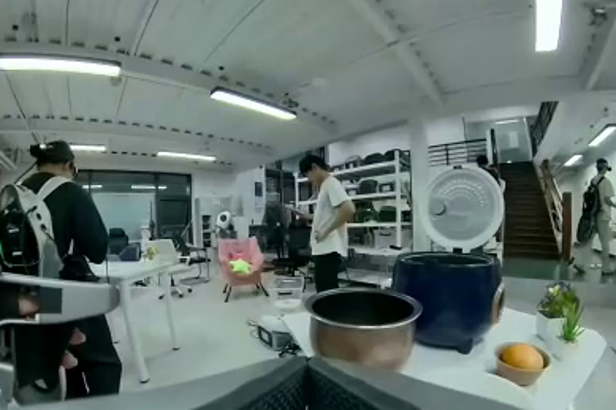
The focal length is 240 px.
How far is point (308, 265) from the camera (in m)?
4.034
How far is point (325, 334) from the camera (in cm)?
40.0
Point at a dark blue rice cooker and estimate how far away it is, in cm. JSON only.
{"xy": [458, 290], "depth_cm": 46.1}
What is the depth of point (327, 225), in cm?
177.4
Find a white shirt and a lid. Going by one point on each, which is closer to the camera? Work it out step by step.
White shirt: pixel (331, 193), depth: about 176.1 cm
Lid: pixel (464, 201), depth: about 65.6 cm
Depths: 65.6 < 176.1
Closer: lid
